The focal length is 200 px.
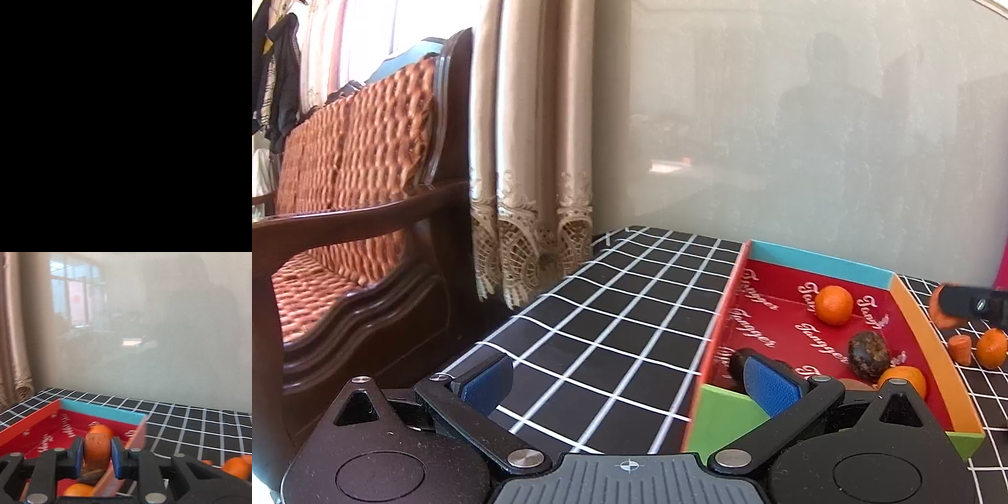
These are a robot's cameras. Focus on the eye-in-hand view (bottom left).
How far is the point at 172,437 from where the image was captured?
32.6cm

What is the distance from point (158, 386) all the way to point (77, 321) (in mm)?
283

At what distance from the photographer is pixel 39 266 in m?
0.529

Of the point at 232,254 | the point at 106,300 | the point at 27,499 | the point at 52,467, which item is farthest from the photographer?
the point at 106,300

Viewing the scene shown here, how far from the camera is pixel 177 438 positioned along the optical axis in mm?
324

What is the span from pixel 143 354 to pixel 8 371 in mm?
425

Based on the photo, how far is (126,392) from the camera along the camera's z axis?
538 millimetres

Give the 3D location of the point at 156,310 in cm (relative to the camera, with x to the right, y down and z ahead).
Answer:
(7.6, -16.0, 45.5)

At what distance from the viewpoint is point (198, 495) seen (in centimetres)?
5.6

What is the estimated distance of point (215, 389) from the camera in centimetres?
44.8

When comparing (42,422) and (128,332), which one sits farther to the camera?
(128,332)

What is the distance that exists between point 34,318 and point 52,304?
8.8cm

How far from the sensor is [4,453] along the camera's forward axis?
227mm

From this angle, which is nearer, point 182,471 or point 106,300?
point 182,471

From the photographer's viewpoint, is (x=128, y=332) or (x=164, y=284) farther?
(x=128, y=332)

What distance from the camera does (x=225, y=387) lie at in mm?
437

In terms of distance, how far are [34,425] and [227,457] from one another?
306 millimetres

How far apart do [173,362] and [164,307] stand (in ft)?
0.428

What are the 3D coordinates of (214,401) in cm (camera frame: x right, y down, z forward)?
(21.6, 5.3, 45.5)

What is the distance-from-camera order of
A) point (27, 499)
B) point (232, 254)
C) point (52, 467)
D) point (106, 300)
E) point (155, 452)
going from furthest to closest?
1. point (106, 300)
2. point (232, 254)
3. point (155, 452)
4. point (52, 467)
5. point (27, 499)

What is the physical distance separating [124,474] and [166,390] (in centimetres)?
42.2

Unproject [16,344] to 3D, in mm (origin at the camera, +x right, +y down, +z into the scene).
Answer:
(-328, -107, 542)

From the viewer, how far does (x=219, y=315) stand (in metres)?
0.403
